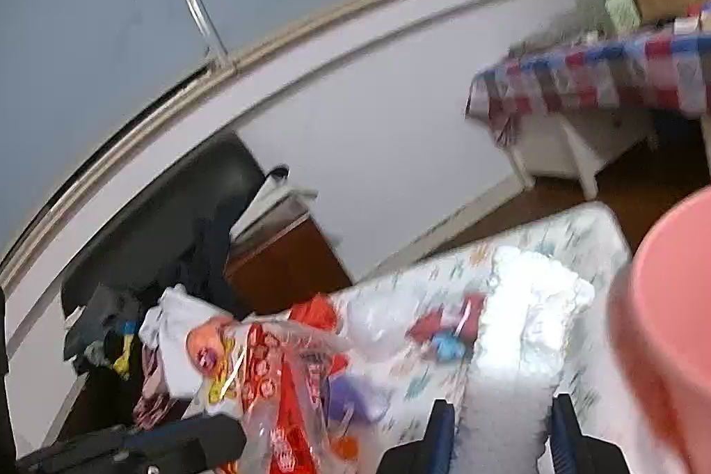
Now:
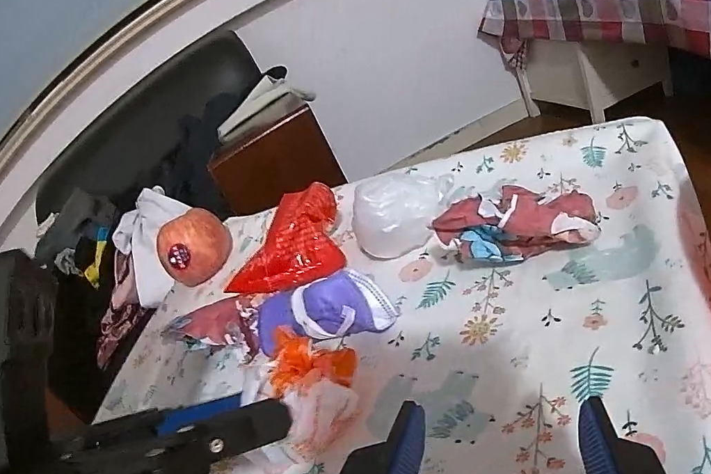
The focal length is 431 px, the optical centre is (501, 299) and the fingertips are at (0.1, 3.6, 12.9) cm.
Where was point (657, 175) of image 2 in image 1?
[595, 264]
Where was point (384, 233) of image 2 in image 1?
[373, 341]
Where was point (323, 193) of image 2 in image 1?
[324, 305]
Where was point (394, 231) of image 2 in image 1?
[381, 338]
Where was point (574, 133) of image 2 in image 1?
[530, 228]
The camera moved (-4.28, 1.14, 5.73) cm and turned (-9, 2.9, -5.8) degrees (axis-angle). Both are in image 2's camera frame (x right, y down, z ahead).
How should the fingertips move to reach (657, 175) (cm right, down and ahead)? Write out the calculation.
In image 1: (595, 264)
Lens distortion: too large to triangulate
Depth ≈ 26.2 cm
Right of the camera ≈ 10.3 cm
Down from the camera ≈ -8.2 cm
Offset = (right, down, depth) - fingertips = (10.3, -8.2, 26.2) - (0.1, 3.6, 12.9) = (10.2, -11.8, 13.3) cm
Would the fingertips close on that exact spot? no
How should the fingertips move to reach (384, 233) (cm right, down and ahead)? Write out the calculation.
In image 1: (373, 341)
Lens distortion: small
With the camera's turn undone = (373, 341) rotated by (9, -2.9, 5.8) degrees = (349, 259)
Disparity in x = 349 - 384 = -35 px
Pixels from centre = 349 - 501 = -152 px
Depth = (focal length * move right - pixels from centre * move ahead) / disparity = (431 * (-4.28) - (-152) * 5.73) / (-35) = (-1844.68 - (-870.96)) / (-35) = -973.72 / (-35) = 27.8 cm
Right of the camera ≈ -7.8 cm
Down from the camera ≈ -4.4 cm
Offset = (right, down, depth) - fingertips = (-7.8, -4.4, 27.8) - (0.1, 3.6, 12.9) = (-7.9, -8.0, 14.9) cm
Would the fingertips close on that exact spot? no
